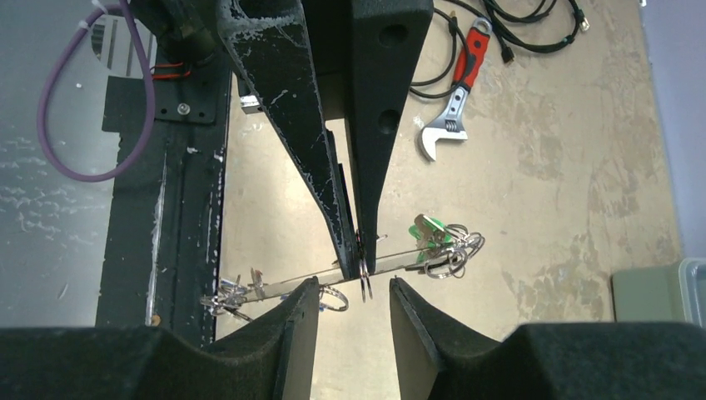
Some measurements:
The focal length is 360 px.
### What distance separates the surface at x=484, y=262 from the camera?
48.7 cm

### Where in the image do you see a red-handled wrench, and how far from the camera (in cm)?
x=454, y=100, 51.1 cm

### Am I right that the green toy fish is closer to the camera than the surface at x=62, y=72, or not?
Can't see any green toy fish

